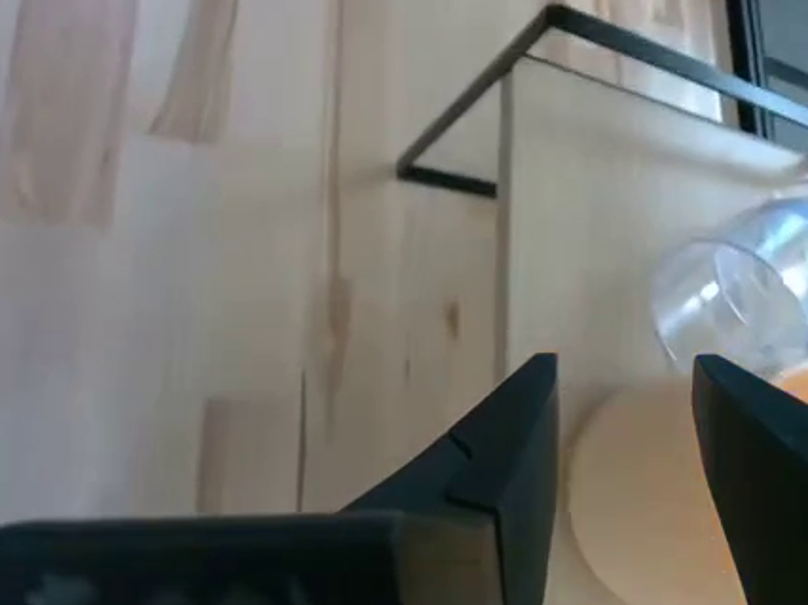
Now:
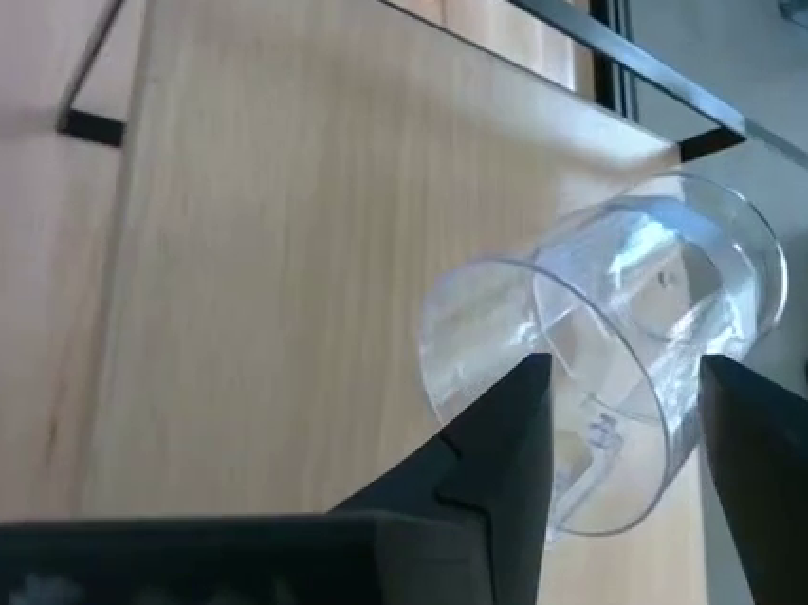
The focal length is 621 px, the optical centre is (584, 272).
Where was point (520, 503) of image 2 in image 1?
on the gripper
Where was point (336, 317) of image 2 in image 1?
[605, 279]
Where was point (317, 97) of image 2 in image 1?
[587, 152]
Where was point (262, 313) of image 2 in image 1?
[571, 276]
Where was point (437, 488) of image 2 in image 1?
on the gripper
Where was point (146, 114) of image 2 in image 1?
[514, 172]
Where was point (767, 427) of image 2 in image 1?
on the gripper
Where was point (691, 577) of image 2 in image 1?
out of view
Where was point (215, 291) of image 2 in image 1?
[549, 264]
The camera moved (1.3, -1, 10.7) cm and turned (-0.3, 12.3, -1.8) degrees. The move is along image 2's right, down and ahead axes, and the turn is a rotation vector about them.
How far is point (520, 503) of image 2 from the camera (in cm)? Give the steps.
In image 1: it moves with the camera, so can't triangulate
Estimated depth ≈ 7.2 cm
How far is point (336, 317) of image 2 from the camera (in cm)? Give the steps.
In image 1: (605, 279)
Lens distortion: small
With the camera's turn undone = (605, 279) rotated by (0.3, -12.3, 1.8) degrees = (470, 274)
Disparity in x = 470 − 336 = 134 px
Pixels from centre = 470 − 584 = -114 px
Depth = (focal length × move right − pixels from centre × move ahead) ÷ disparity = (621 × 1.3 − (-114) × 10.7) ÷ 134 = (807.3 − (-1219.8)) ÷ 134 = 2027.1 ÷ 134 = 15.1 cm
